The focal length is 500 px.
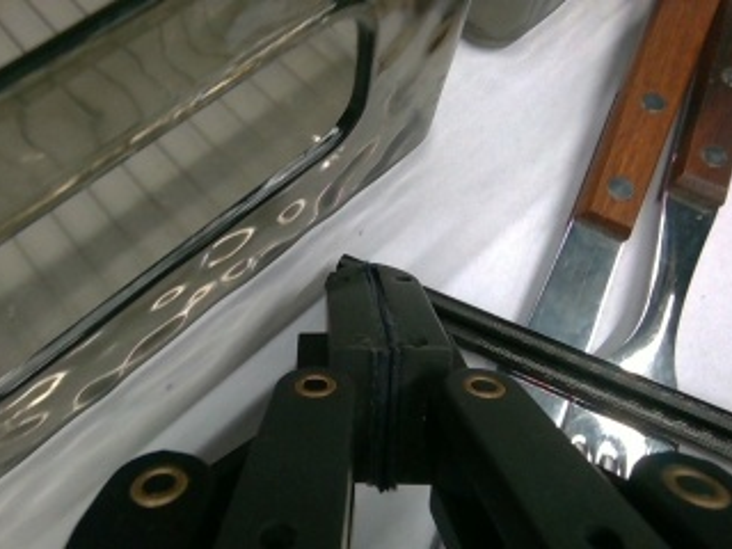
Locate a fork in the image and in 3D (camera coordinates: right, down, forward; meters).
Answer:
[678,268], at (0.074, -0.001, 0.125)

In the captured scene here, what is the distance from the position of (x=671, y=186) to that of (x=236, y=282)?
0.11 m

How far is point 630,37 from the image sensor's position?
0.15 meters

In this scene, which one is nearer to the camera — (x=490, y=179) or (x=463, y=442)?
(x=463, y=442)

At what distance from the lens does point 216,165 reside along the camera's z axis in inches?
2.85

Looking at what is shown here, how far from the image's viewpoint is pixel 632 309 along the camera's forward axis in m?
0.12

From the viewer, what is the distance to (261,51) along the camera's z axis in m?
0.06

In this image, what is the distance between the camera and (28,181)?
49mm

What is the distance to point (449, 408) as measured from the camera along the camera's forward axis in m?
0.07

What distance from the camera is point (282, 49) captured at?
2.53 inches

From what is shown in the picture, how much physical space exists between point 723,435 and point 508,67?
4.13 inches

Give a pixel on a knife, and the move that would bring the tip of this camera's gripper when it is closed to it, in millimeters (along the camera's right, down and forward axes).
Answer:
(602, 229), offset (56, -18, 10)

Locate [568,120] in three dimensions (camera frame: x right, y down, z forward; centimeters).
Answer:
(5.5, -4.3, 14.1)

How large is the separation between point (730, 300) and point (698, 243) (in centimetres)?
1.6

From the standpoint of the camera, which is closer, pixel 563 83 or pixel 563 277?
pixel 563 277

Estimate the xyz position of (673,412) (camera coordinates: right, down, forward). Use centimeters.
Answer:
(6.0, 2.7, 10.2)

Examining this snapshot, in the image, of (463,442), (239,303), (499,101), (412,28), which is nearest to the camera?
(463,442)

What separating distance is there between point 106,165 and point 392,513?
81 millimetres

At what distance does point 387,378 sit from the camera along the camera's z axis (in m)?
0.08
